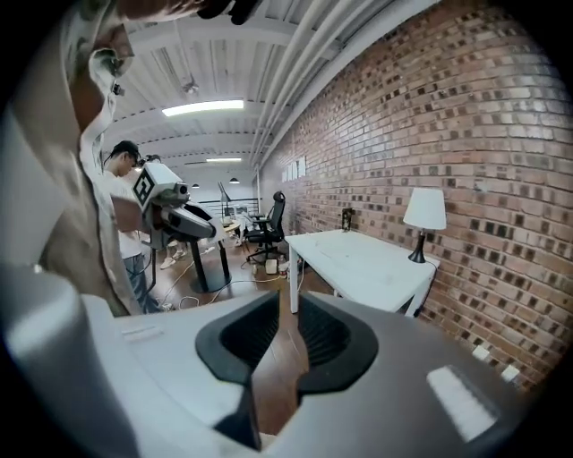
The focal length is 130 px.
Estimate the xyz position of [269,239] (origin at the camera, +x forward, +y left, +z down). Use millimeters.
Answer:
(2009, 283, 193)

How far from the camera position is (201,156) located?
4.11 m

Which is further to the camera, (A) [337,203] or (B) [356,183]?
(A) [337,203]

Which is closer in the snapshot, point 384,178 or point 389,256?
point 389,256

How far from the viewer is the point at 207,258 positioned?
7.072 ft

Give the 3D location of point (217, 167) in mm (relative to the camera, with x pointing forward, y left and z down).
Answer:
(4400, 2593, -2158)

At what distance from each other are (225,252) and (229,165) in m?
4.03

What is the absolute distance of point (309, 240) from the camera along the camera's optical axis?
0.93 metres

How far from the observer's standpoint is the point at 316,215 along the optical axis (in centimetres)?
173.3

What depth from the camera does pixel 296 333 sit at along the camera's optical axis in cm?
91.4

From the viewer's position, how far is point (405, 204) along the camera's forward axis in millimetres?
661

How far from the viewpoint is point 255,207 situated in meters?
4.88

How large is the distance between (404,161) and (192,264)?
2823mm

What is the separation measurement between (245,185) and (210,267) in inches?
142.12

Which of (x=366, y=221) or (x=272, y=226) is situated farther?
(x=272, y=226)

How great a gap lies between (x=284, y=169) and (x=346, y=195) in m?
2.03

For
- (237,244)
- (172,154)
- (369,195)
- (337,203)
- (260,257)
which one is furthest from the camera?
(172,154)

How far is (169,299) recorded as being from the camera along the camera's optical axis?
1.14m

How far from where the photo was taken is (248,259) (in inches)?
83.85

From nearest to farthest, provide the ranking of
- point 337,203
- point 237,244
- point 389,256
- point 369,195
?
point 389,256
point 369,195
point 337,203
point 237,244

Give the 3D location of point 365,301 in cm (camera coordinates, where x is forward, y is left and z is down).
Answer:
(34.9, -23.8, 23.1)

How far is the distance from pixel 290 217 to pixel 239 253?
121.3 cm

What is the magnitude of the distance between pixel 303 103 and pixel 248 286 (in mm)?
2755
